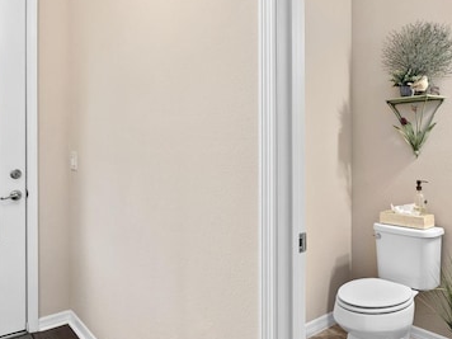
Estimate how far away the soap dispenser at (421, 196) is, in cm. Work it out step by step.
Opposite edges: (420, 179), (420, 213)
Actual span ≈ 19.8 cm
Apparent span = 213 - 179 = 34 px
Focal length ≈ 400 px
Distance = focal length · actual span / apparent span = 400 · 19.8 / 34 = 232.9 cm
